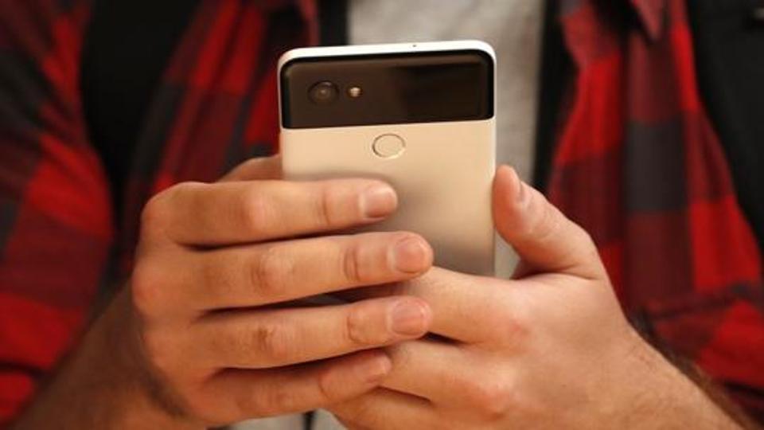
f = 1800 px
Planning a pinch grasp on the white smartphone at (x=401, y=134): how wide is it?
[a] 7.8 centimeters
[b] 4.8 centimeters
a
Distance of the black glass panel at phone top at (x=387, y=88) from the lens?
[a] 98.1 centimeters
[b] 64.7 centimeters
b
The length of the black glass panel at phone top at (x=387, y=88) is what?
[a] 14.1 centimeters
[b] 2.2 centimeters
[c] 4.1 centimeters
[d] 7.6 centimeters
d
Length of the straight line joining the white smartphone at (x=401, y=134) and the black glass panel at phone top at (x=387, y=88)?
1.8 centimeters
